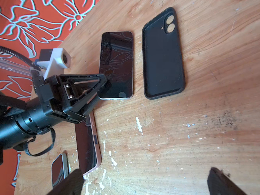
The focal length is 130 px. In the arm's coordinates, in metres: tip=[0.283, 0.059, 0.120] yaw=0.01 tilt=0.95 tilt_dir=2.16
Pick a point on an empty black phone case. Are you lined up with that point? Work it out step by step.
Empty black phone case: pixel (162, 55)
Spot straight below the gripper: (192, 158)
Error right in the image ≈ -0.034 m
Error up in the image ≈ 0.157 m
Image right, in the arm's axes = (cos(yaw), sin(yaw)) = (cos(0.01), sin(0.01)) = (1.000, 0.010)
Image up, in the arm's axes = (-sin(yaw), cos(yaw)) = (-0.010, 1.000)
Move = error right · image right + error up · image up = -0.034 · (1.000, 0.010) + 0.157 · (-0.010, 1.000) = (-0.036, 0.157) m
New position = tip + move = (0.283, 0.059) + (-0.036, 0.157) = (0.247, 0.216) m
Length of the move = √((-0.036)² + 0.157²) = 0.161 m
Lined up (within 0.02 m)? 0.161 ≥ 0.02, so no
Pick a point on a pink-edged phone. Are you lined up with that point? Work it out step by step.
Pink-edged phone: pixel (87, 146)
Spot straight below the gripper: (192, 158)
Error right in the image ≈ -0.235 m
Error up in the image ≈ 0.009 m
Image right, in the arm's axes = (cos(yaw), sin(yaw)) = (cos(0.01), sin(0.01)) = (1.000, 0.010)
Image up, in the arm's axes = (-sin(yaw), cos(yaw)) = (-0.010, 1.000)
Move = error right · image right + error up · image up = -0.235 · (1.000, 0.010) + 0.009 · (-0.010, 1.000) = (-0.235, 0.007) m
New position = tip + move = (0.283, 0.059) + (-0.235, 0.007) = (0.048, 0.066) m
Length of the move = √((-0.235)² + 0.007²) = 0.235 m
Lined up (within 0.02 m)? 0.235 ≥ 0.02, so no
